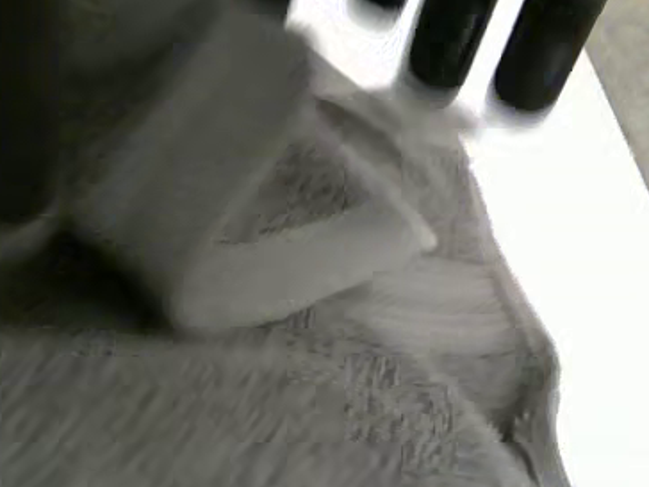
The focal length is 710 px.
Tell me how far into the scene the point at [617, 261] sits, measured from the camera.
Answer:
The camera is separated from the point at [617, 261] by 49.1cm.
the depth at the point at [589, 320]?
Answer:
From where the picture was taken, the point at [589, 320] is about 42.4cm away.
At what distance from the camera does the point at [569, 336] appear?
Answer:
The point at [569, 336] sits 39.7cm from the camera.
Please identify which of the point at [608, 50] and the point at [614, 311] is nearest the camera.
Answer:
Between the point at [608, 50] and the point at [614, 311], the one closer to the camera is the point at [614, 311].
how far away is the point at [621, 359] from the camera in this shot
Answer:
The distance from the camera to the point at [621, 359] is 43.1cm.
